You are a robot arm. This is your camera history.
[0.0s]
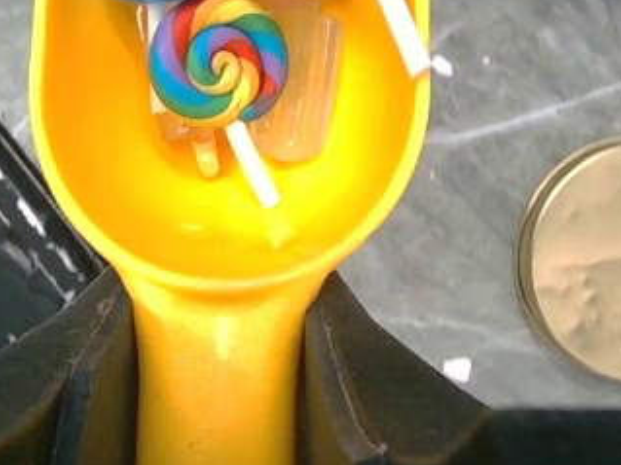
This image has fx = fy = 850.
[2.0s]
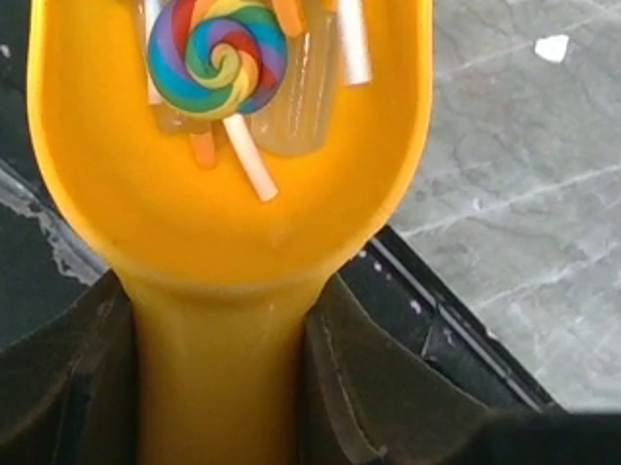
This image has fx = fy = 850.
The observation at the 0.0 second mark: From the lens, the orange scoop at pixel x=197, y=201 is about 13 cm away.
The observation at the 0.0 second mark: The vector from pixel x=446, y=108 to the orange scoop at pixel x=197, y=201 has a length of 18 cm.
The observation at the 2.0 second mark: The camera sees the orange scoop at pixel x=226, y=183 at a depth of 12 cm.
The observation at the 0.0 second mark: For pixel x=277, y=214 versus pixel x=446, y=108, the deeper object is pixel x=446, y=108.
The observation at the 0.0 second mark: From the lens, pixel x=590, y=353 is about 30 cm away.
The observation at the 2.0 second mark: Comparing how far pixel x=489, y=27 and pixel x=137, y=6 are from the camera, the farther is pixel x=489, y=27.
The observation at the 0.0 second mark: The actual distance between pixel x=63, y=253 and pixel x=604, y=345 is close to 19 cm.
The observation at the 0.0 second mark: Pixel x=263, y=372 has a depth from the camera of 12 cm.
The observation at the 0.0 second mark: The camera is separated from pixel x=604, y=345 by 30 cm.
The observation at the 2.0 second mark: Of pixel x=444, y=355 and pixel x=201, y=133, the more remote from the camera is pixel x=444, y=355.
